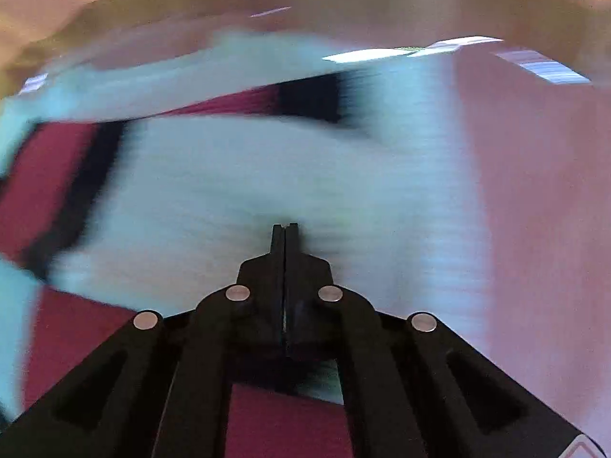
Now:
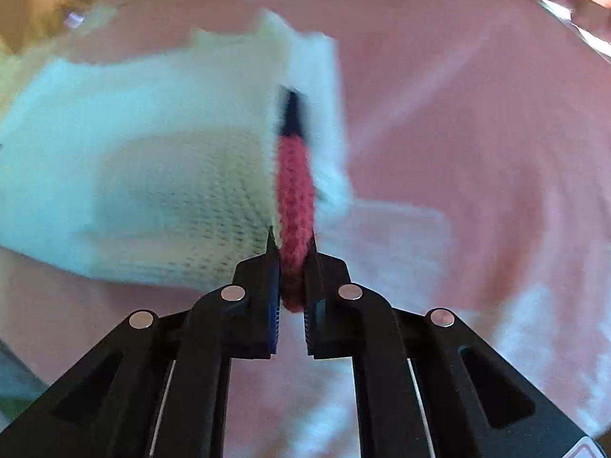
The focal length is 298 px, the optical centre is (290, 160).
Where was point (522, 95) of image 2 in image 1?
out of view
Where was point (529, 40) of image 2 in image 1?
out of view
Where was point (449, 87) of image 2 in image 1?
out of view
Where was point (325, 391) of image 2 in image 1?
out of view
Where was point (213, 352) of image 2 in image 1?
on the gripper
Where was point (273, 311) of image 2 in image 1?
on the gripper
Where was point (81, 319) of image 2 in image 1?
out of view
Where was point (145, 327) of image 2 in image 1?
on the gripper
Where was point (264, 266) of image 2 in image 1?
on the gripper
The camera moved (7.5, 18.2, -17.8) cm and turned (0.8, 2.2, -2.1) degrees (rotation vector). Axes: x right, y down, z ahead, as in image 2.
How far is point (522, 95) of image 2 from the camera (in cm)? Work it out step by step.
In image 1: out of view, so can't triangulate
Depth by eye ≈ 19.1 cm
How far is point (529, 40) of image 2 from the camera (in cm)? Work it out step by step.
In image 1: out of view, so can't triangulate
Depth by eye ≈ 24.4 cm
